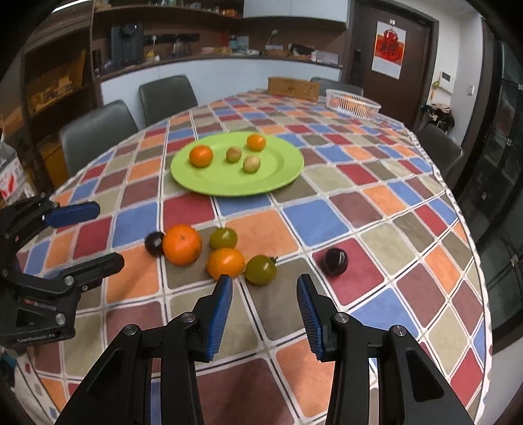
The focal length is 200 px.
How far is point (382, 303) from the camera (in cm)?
17.0
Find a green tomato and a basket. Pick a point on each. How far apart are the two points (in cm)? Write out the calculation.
Green tomato: at (222, 238), depth ≈ 19.3 cm
Basket: at (344, 102), depth ≈ 68.5 cm
Difference across the image ≈ 64.7 cm
Depth difference = 68.5 - 19.3 = 49.2 cm
Straight-line distance = sqrt(difference across the image^2 + depth difference^2) = sqrt(64.7^2 + 49.2^2) = 81.3 cm
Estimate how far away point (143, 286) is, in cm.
17.0
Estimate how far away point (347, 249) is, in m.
0.22
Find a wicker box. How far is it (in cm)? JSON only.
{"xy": [300, 89], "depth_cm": 79.3}
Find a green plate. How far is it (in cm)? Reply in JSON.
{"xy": [282, 160], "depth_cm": 33.1}
